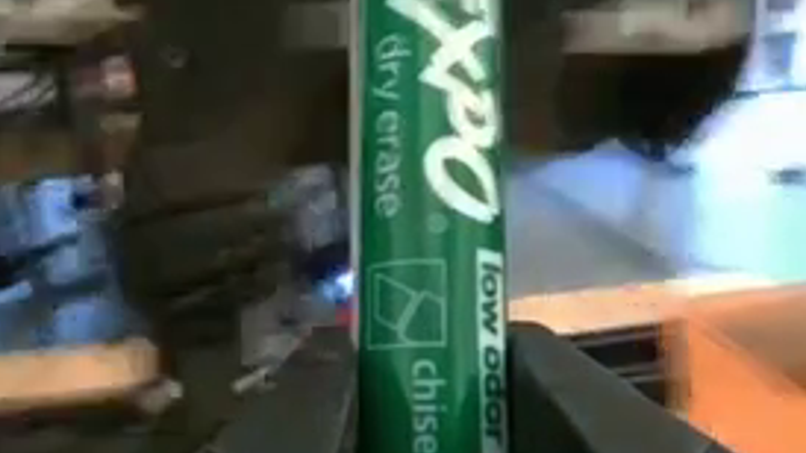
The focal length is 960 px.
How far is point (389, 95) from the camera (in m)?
0.104
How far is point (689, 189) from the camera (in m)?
3.945
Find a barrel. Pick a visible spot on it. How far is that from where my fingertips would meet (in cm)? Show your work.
Where the fingertips would meet: at (447, 376), depth ≈ 10.9 cm
Barrel: at (422, 133), depth ≈ 10.2 cm
Ahead = object depth - fingertip depth = 10.2 - 10.9 = -0.7 cm
Right of the fingertips ≈ -0.3 cm
Down from the fingertips ≈ -2.7 cm
Total distance = √(ahead² + right² + down²) = √((-0.7)² + (-0.3)² + (-2.7)²) = 2.8 cm
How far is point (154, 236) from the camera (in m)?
0.424
